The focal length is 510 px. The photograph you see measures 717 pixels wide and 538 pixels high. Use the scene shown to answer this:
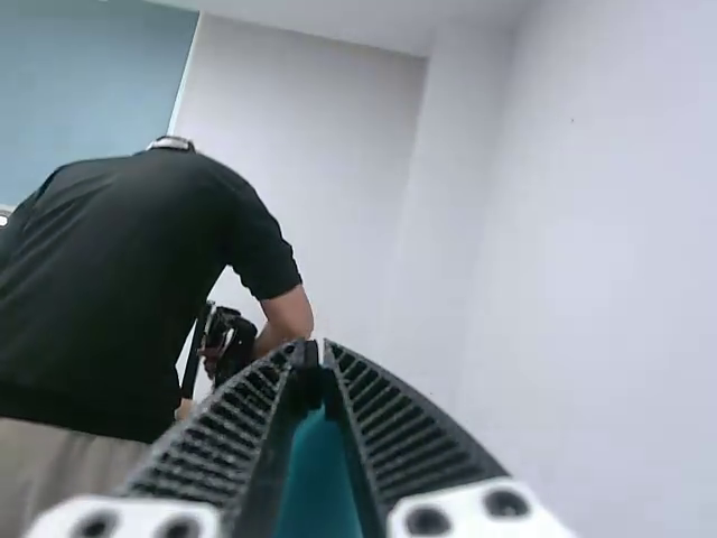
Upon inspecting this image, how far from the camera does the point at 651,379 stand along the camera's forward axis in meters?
0.64

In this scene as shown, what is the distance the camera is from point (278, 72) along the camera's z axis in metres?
1.60

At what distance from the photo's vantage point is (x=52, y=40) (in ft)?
5.71

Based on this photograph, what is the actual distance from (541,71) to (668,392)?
0.80 m

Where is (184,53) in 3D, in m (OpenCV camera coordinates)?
(-0.550, -0.684, 1.676)

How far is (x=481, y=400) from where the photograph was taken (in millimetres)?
1072

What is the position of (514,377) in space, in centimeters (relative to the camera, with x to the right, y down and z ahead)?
(30.8, 21.8, 96.6)

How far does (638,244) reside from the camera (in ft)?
2.37

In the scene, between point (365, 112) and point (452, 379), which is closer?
point (452, 379)

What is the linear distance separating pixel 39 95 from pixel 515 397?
1.74 metres

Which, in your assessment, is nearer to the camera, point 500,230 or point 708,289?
point 708,289

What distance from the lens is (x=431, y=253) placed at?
4.164 ft

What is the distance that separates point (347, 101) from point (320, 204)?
0.34 m

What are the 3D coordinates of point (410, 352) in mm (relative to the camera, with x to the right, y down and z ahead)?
(140, 218, 1222)

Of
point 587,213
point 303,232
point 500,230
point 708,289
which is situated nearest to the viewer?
point 708,289

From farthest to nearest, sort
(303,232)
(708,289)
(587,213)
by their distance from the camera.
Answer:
(303,232)
(587,213)
(708,289)

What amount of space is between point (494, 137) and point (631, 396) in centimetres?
82.0

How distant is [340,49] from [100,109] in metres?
0.80

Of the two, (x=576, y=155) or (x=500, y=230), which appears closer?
(x=576, y=155)

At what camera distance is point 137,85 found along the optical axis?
167.0cm

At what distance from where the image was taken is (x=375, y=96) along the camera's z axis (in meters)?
1.56

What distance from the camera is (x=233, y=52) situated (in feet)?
5.35

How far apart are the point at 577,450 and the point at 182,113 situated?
1.42m
